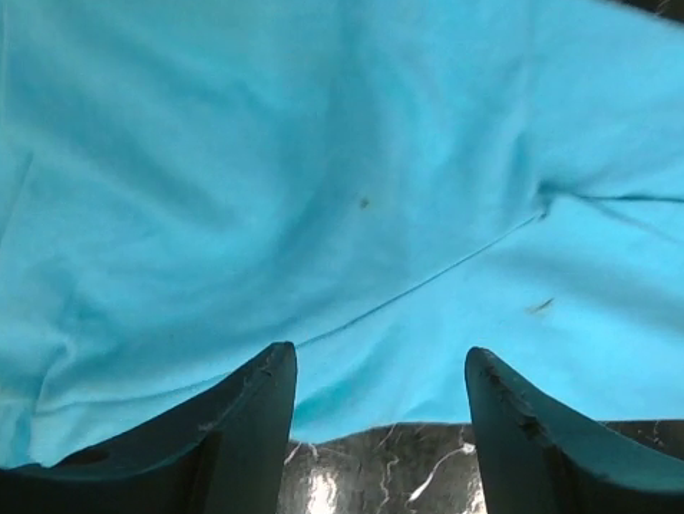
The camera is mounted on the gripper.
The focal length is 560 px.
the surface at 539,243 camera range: 0.22 m.
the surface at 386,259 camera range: 0.21 m.
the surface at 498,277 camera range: 0.22 m.
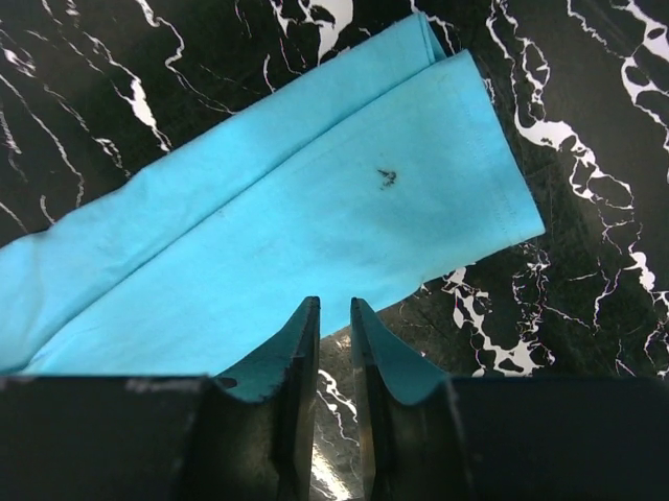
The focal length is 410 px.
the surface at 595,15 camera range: 0.20 m.
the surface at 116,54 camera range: 0.24 m.
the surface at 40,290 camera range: 0.31 m.
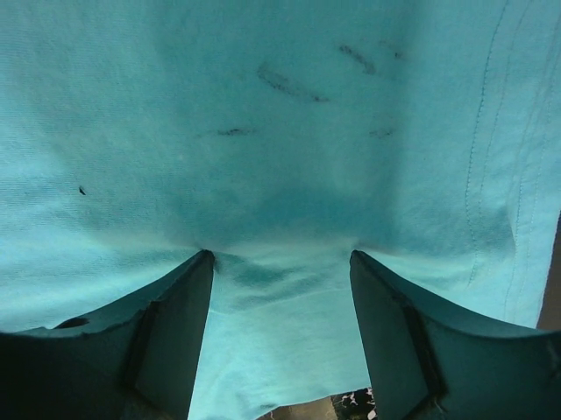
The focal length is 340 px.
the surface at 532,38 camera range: 0.11 m.
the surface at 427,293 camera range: 0.10 m.
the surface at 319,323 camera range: 0.19 m.
